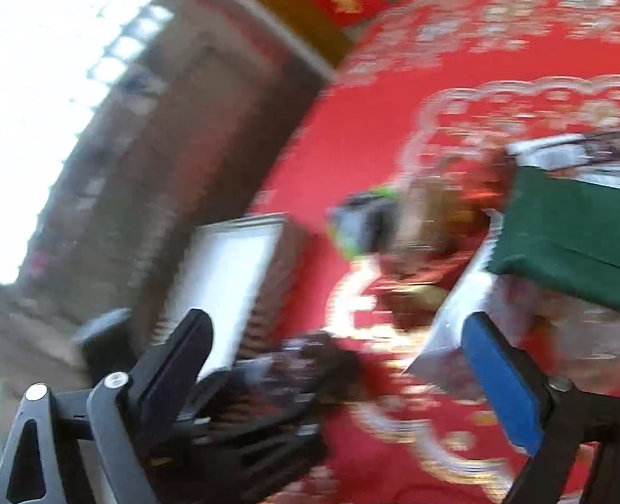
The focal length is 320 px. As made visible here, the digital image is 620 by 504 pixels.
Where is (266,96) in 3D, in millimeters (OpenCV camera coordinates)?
(-96, -325, 617)

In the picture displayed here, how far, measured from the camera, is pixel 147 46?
457 millimetres

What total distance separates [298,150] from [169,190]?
0.282 m

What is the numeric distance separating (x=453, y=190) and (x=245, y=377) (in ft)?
0.616

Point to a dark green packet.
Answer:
(602, 248)

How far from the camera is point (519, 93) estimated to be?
190mm

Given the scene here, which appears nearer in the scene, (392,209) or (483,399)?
(483,399)

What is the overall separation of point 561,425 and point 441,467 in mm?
114

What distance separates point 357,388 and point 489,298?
0.119 m

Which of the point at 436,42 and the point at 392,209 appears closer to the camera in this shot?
the point at 392,209

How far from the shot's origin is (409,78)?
30.7 centimetres

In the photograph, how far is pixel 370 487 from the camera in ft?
0.510

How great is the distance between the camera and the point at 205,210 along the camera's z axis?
60.1cm

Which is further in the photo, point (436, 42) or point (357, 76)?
point (357, 76)

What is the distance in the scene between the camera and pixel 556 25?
17.4 centimetres

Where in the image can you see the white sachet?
(451,333)

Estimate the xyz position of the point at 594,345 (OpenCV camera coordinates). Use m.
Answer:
(0.132, 0.048, 0.102)

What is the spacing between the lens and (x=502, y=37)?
0.730 ft

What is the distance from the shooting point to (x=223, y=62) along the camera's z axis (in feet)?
1.802
